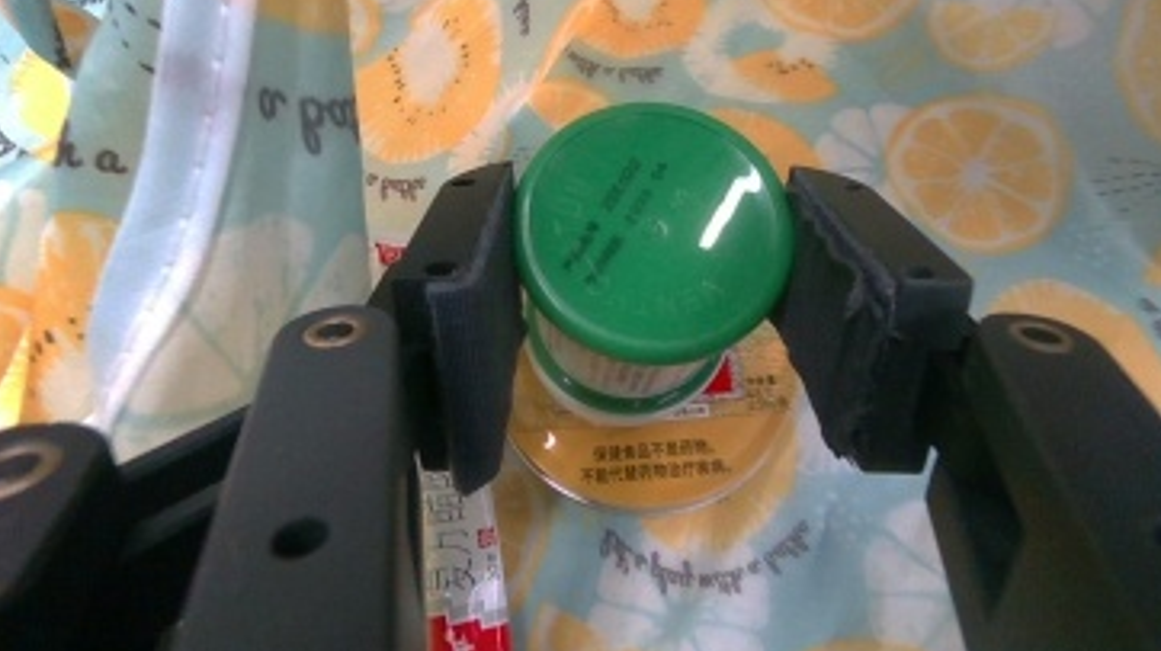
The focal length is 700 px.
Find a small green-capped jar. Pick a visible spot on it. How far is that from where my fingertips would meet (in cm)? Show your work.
Where the fingertips would meet: at (633, 258), depth ≈ 10.8 cm
Small green-capped jar: at (652, 200), depth ≈ 9.1 cm
Ahead = object depth - fingertip depth = 9.1 - 10.8 = -1.7 cm
Right of the fingertips ≈ 0.2 cm
Down from the fingertips ≈ -0.7 cm
Distance = √(ahead² + right² + down²) = √((-1.7)² + 0.2² + (-0.7)²) = 1.8 cm
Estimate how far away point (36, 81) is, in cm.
20.4
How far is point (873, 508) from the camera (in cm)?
16.1
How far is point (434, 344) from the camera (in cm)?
7.7
